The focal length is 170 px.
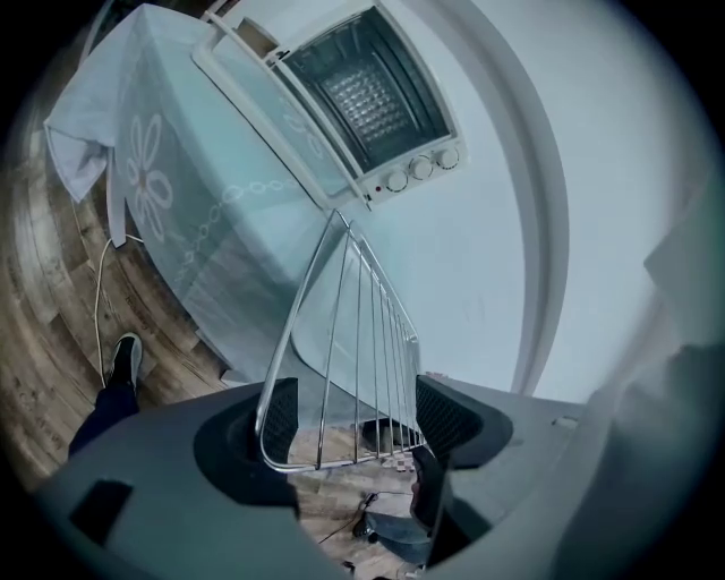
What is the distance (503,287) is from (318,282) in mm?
969

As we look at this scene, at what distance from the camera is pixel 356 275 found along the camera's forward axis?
9.24 inches

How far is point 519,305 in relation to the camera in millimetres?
773

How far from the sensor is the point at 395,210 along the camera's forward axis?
664 mm

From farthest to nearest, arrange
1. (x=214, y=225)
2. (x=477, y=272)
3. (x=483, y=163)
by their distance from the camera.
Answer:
(x=477, y=272), (x=483, y=163), (x=214, y=225)

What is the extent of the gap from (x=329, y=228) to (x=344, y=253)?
0.037 metres

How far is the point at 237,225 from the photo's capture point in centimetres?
10.3

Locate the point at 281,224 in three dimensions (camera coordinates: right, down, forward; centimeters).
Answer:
(-6.7, -5.5, 12.9)

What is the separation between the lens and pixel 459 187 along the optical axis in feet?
1.851

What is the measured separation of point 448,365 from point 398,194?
4.034 feet

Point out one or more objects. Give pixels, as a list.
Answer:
- white cable (99,289)

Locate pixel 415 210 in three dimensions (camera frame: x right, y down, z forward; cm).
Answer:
(21.5, -33.3, 64.9)

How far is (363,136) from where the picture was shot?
1.396 ft

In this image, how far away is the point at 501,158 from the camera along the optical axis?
18.02 inches

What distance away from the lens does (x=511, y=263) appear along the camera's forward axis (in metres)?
0.672

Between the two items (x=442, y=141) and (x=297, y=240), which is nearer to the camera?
(x=297, y=240)

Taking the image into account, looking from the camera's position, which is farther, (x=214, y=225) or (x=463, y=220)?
(x=463, y=220)

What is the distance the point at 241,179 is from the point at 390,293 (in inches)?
10.43
